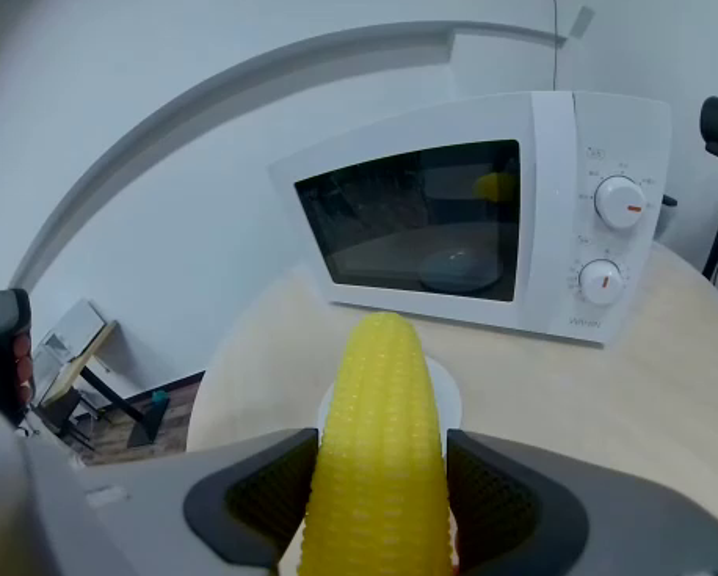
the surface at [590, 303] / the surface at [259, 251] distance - 1308 millimeters
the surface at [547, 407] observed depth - 168 millimeters
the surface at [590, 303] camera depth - 169 millimeters
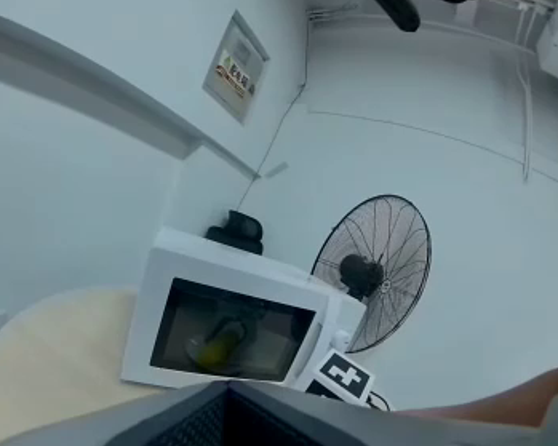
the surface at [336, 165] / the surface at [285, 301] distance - 1522 millimeters
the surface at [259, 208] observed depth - 1883 millimeters
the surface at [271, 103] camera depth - 1764 millimeters
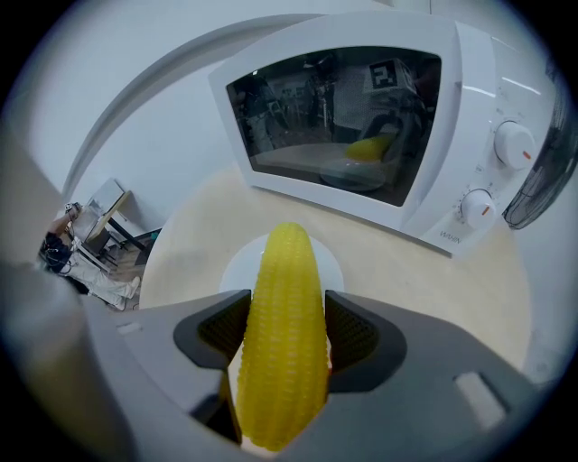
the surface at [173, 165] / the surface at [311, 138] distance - 1133 millimeters
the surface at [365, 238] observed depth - 187 millimeters
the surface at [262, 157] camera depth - 231 millimeters
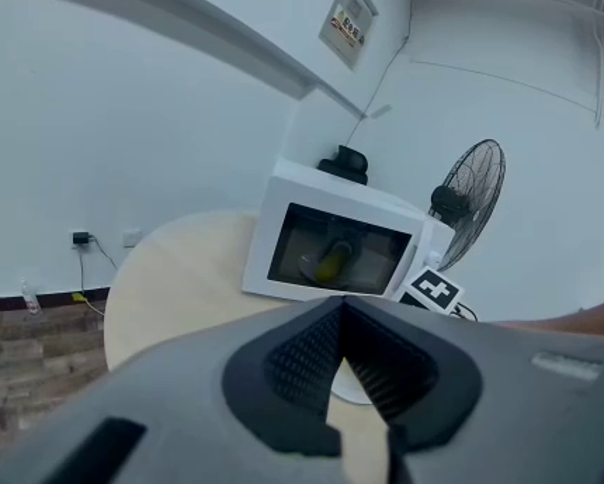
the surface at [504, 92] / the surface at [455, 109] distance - 413 millimeters
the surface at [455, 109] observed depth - 1113 millimeters
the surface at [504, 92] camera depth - 843 millimeters
